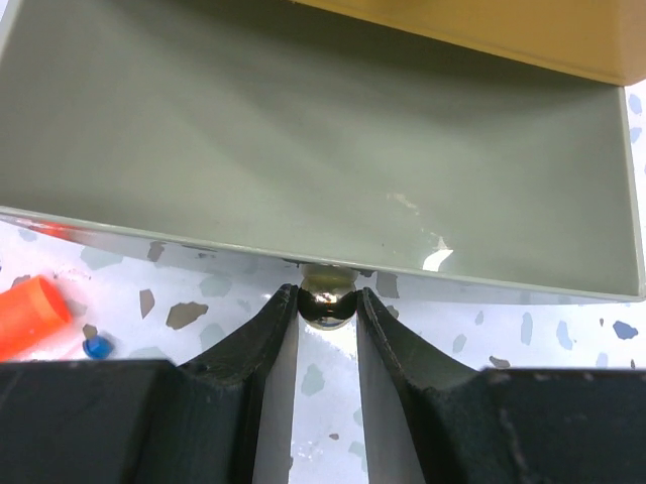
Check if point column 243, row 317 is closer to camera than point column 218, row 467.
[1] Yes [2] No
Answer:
[2] No
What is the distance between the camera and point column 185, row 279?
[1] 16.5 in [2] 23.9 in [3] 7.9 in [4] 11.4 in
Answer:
[3] 7.9 in
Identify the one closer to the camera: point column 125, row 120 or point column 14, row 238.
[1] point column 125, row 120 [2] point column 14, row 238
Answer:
[1] point column 125, row 120
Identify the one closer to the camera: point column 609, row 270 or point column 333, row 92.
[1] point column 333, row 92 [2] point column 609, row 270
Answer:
[2] point column 609, row 270
